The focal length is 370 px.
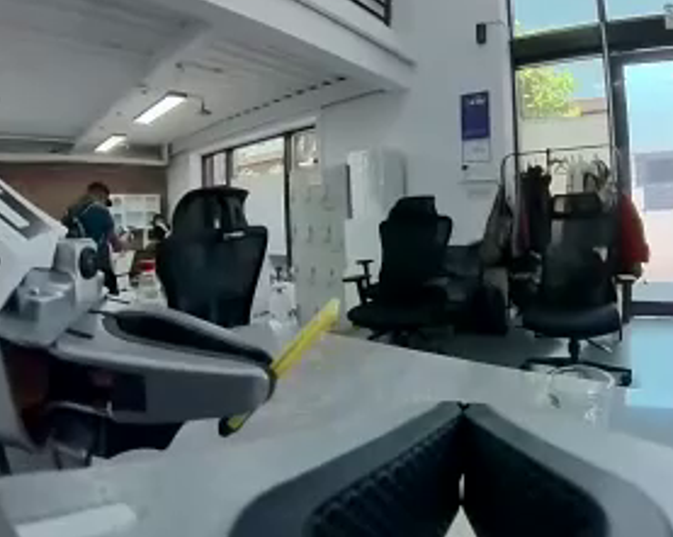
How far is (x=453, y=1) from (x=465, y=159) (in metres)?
1.671

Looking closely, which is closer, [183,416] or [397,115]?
[183,416]

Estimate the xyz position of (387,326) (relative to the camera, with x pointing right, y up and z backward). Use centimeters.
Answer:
(28.7, -34.4, -217.1)

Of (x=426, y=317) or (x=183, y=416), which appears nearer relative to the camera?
(x=183, y=416)

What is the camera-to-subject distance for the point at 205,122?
18.011 ft

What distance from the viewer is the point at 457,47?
118.68 inches

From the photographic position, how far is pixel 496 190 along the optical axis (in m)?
2.940

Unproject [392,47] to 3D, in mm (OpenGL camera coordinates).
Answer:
(420, 2110, -3166)

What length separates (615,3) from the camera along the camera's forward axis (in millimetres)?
2100

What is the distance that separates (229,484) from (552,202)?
226.4 centimetres

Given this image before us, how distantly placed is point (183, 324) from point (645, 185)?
337.0 centimetres

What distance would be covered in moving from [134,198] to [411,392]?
21.853 feet

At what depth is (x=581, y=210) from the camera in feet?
5.931

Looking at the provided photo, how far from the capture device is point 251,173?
5707mm

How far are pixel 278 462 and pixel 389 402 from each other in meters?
0.208

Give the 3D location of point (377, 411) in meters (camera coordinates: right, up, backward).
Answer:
(0.056, -0.228, -0.579)

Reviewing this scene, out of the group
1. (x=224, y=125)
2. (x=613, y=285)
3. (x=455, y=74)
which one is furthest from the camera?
(x=224, y=125)

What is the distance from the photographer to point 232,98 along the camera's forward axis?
4653 millimetres

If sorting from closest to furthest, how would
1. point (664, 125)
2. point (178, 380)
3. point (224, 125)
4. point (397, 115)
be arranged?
1. point (178, 380)
2. point (664, 125)
3. point (397, 115)
4. point (224, 125)

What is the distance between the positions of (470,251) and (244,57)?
286.4 cm

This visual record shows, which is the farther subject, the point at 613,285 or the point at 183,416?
the point at 613,285

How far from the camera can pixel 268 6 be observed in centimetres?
235.0

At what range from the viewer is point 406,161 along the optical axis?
357.6 centimetres
